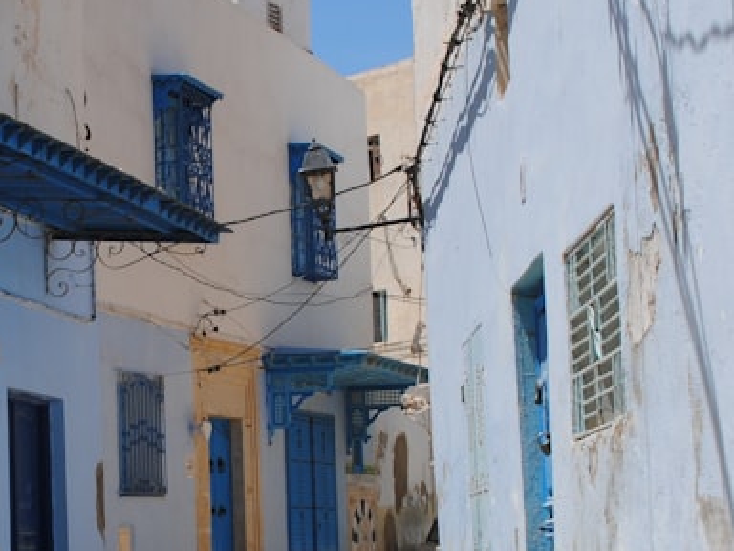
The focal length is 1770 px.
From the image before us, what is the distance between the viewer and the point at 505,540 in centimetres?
974

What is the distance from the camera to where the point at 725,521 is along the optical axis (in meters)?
4.86

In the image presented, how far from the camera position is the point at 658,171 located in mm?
5439

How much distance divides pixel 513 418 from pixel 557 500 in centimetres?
128

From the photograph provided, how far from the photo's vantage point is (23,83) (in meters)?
14.2

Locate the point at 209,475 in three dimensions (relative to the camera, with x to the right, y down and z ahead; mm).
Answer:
(-1843, 2346, 20703)

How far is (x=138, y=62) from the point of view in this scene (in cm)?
1960

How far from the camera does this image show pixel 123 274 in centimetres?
1852

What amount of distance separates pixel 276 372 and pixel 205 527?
8.97ft

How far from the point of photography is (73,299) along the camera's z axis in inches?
583

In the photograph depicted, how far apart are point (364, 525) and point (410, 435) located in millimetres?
3834

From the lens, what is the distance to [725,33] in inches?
181

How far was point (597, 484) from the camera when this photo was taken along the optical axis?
22.6 ft

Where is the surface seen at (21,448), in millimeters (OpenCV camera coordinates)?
(-2727, 1367, 13820)

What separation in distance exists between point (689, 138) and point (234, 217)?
17260 mm

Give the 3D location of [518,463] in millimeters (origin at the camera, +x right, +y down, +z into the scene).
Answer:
(763, 955, 9085)
